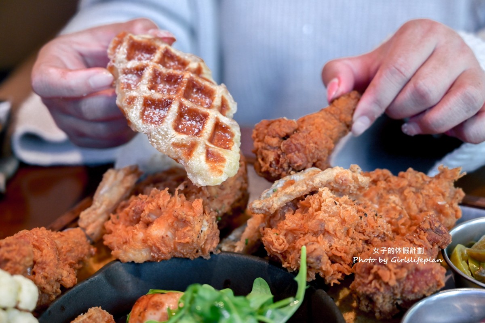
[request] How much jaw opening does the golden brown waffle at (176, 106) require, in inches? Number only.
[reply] 2.3
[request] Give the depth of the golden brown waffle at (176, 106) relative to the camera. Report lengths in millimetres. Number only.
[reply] 357
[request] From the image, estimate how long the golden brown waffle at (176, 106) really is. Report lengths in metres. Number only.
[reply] 0.120
